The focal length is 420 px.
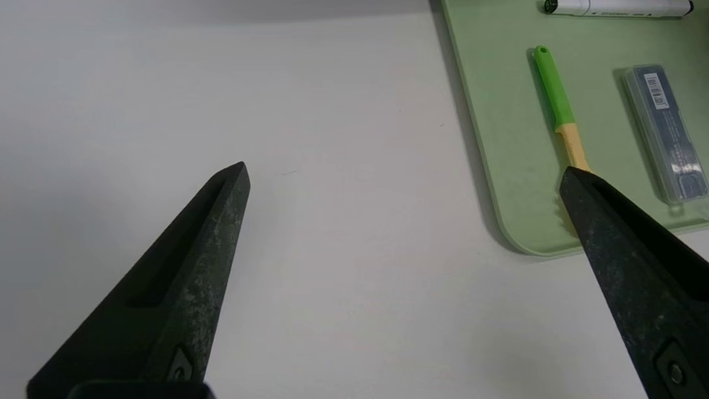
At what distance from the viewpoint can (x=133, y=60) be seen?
319mm

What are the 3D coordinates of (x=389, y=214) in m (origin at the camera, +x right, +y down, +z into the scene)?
(0.026, 0.011, 0.311)

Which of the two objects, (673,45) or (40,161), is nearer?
(40,161)

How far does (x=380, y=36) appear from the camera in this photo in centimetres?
34.9

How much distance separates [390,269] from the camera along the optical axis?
0.986ft

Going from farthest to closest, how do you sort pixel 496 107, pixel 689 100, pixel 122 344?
pixel 689 100, pixel 496 107, pixel 122 344

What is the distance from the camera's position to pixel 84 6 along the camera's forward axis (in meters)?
0.327

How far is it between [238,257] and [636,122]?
13.77 inches

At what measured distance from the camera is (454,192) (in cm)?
32.1

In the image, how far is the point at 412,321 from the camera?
293 mm

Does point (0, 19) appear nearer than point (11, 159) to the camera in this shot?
No

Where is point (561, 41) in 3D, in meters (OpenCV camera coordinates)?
(0.188, -0.143, 0.367)

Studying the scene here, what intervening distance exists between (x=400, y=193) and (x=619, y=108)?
21.7cm

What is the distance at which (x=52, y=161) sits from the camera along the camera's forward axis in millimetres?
294

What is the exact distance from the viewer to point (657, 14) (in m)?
0.379

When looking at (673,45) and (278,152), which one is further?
(673,45)

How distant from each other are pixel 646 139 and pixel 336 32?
28.0 centimetres

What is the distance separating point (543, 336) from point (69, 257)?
0.330 meters

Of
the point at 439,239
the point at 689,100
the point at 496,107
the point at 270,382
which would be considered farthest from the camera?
the point at 689,100

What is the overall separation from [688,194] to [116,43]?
466 mm

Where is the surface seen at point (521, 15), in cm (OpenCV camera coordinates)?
(15.2, -16.7, 37.0)

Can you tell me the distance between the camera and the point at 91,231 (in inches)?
11.24

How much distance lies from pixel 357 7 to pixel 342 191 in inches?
6.43
